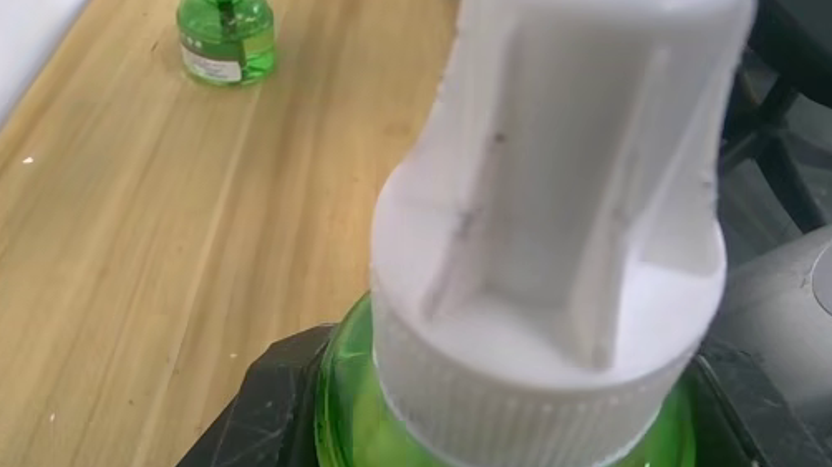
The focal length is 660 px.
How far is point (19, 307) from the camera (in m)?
0.214
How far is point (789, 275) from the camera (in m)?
0.316
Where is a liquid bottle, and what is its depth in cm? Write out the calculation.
Pixel: (504, 438)
Edge pixels: (376, 219), (722, 276)
Size in pixels = sqrt((722 - 376)**2 + (276 - 219)**2) = 351 px
True size ~ 3.2 cm
Depth = focal length * true size / size in pixels = 660 * 3.2 / 351 = 6.0 cm
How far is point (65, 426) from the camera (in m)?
0.190
